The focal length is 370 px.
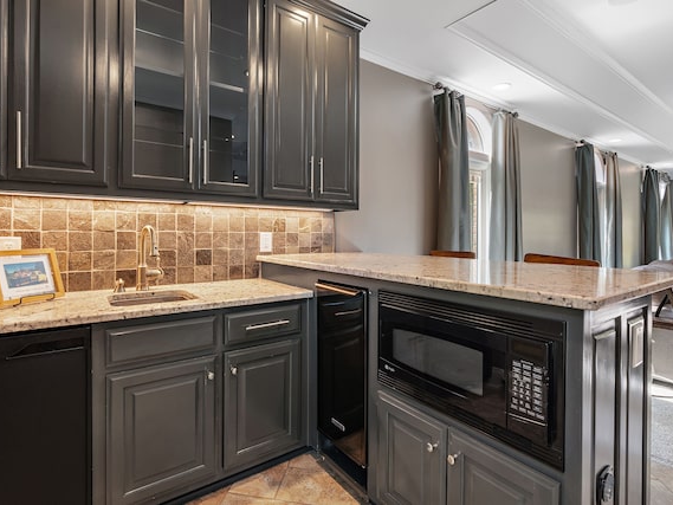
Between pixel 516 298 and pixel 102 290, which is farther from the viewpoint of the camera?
pixel 102 290

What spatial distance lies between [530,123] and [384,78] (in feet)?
8.12

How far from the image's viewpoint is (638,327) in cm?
125

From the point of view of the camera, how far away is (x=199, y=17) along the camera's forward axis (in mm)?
1902

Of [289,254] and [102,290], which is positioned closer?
[102,290]

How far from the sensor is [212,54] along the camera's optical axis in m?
1.96

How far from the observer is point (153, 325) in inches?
60.9

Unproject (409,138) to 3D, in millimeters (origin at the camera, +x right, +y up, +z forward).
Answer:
(652, 1015, 3370)

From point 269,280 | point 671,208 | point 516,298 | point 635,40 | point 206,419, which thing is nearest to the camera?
point 516,298

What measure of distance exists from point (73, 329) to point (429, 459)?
55.1 inches

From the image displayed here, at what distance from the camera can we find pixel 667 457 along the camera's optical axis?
7.13ft

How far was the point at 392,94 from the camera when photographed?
10.6 feet

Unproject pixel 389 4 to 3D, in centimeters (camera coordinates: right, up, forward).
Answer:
(33, 157, 238)

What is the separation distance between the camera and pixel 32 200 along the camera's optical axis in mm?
1783

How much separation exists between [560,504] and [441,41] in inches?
114

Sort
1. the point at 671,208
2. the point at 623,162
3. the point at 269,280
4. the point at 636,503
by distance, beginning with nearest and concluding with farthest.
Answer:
the point at 636,503 < the point at 269,280 < the point at 623,162 < the point at 671,208

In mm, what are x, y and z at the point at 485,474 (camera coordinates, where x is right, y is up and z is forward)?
(461, -691, 1178)

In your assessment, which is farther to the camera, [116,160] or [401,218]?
[401,218]

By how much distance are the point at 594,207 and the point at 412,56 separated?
3.82 m

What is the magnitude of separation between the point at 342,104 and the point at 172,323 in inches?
67.9

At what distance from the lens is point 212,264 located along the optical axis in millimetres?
2319

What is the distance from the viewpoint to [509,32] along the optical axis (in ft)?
9.02

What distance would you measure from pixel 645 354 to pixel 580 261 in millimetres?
779
